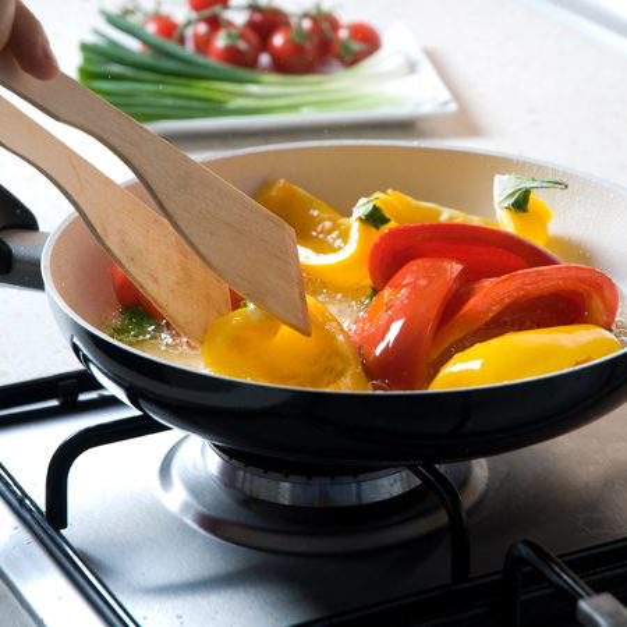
The distance from the camera to the red bell pepper slice seen at (454, 247) is 27.9 inches.
Comparing the white rectangular plate with the sliced bell pepper seen at (525, 355), the object at greater depth is the white rectangular plate.
The picture puts the cherry tomato seen at (236, 46) at a depth of 46.8 inches.
Out of the spot at pixel (376, 223) and the spot at pixel (395, 457), closest to the camera is the spot at pixel (395, 457).
The sliced bell pepper seen at (525, 355) lies at a distance from the white rectangular plate seen at (403, 113) of about 18.1 inches.
The distance separating the cherry tomato seen at (236, 46) and the red bell pepper slice seen at (454, 247) is roughly 20.5 inches.
The spot at pixel (227, 365) and the spot at pixel (395, 457) sit about 3.3 inches from each other.
Straight-line distance, the spot at pixel (218, 223) to the spot at pixel (376, 223): 4.6 inches.
